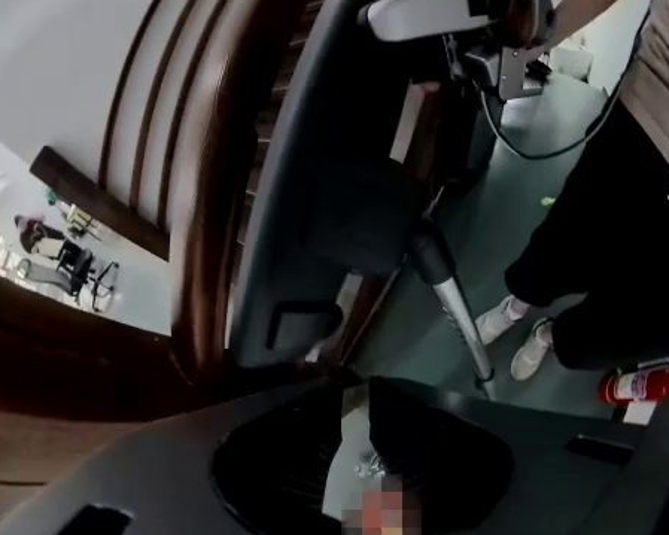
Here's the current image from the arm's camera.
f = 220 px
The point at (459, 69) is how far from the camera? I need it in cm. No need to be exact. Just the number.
14
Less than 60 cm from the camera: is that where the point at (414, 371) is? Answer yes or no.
No
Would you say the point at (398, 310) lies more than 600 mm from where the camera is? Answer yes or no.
Yes
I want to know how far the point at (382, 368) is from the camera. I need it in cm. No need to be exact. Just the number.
101
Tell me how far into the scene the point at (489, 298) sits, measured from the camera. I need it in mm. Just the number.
967
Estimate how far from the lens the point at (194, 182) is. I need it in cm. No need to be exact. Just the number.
15
